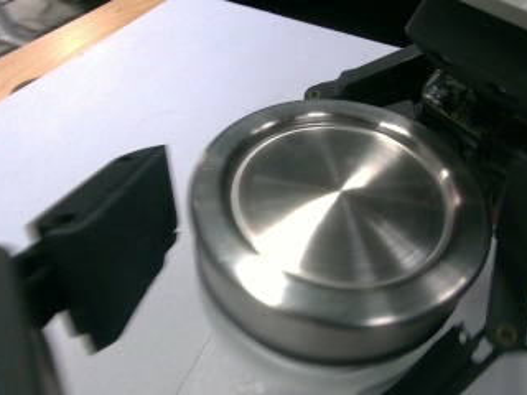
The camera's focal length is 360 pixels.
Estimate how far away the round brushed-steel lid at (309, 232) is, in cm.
8.6
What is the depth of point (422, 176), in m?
0.11
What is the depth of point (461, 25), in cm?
9.1
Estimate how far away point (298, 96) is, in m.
0.38
